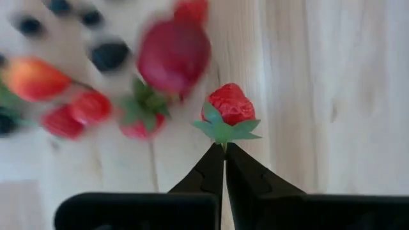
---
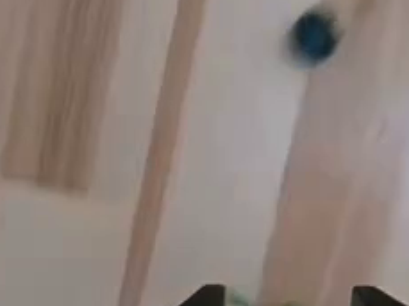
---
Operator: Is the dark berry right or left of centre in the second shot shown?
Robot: right
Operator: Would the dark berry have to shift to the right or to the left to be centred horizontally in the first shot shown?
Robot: right
